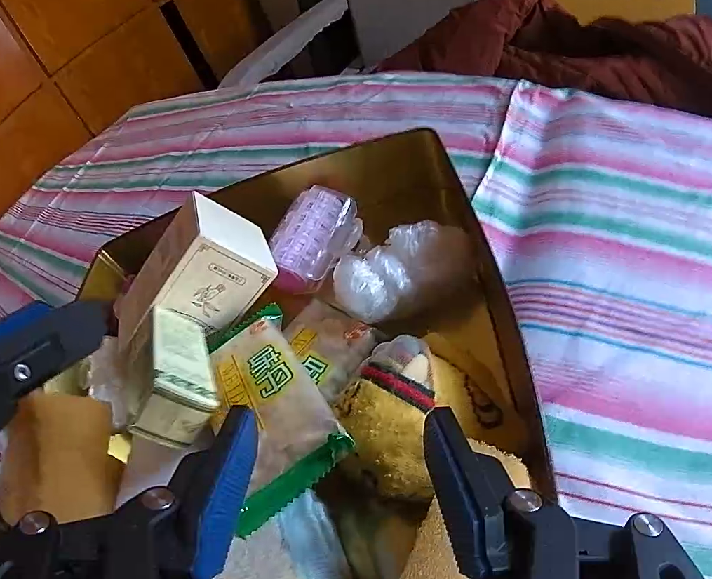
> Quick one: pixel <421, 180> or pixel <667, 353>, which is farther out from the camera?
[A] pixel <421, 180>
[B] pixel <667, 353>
A
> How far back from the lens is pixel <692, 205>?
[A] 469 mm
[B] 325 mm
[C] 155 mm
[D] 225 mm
D
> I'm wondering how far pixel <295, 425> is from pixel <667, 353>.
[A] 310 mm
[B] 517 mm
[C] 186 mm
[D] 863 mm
C
